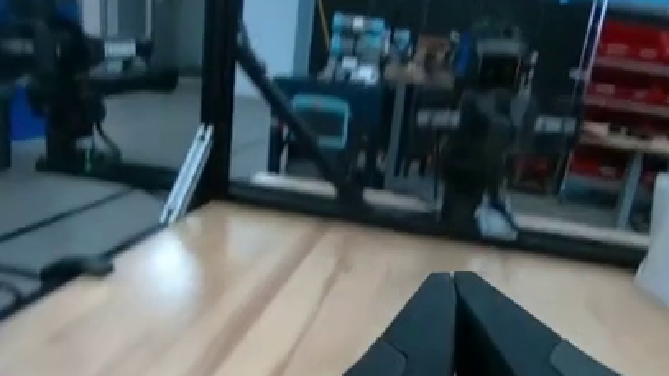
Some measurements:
farther one between the spot at (628,201) and the spot at (219,255):
The spot at (628,201).
Distance (the spot at (219,255), the spot at (226,33)):
306 millimeters.
the spot at (226,33) z distance from camera:
733 millimeters.
the spot at (346,199) distance from lens:
758 millimeters.
the spot at (562,184) or the spot at (543,283) in front:
The spot at (543,283).
the spot at (56,324) / the spot at (543,283) distance:
500 millimeters.
estimated depth of the spot at (56,324):
452 millimeters.
